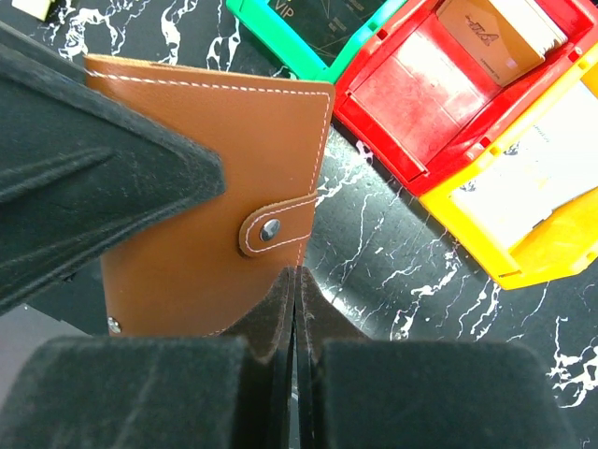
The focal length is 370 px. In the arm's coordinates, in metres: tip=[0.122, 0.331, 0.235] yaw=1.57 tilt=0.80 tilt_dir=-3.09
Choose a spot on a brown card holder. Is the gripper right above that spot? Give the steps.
Brown card holder: pixel (192, 273)
Where the gripper would land: (309, 234)
Offset right in the picture ~ -0.036 m
Offset up in the picture ~ 0.005 m (as if seen from straight overhead; perspective puts the point's pixel below the landing spot)
Picture right, in the arm's axes = (cos(yaw), sin(yaw)) = (cos(1.57), sin(1.57)) = (0.001, 1.000)
Picture up, in the arm's axes = (-sin(yaw), cos(yaw)) = (-1.000, 0.001)
Move = offset right * picture right + offset up * picture up = -0.036 * (0.001, 1.000) + 0.005 * (-1.000, 0.001) = (-0.005, -0.036) m
New position = tip + move = (0.122, 0.331) + (-0.005, -0.036) = (0.117, 0.295) m
Length of the move = sqrt((-0.005)**2 + (-0.036)**2) = 0.036 m
Lined up (within 0.02 m)? 0.036 >= 0.02, so no
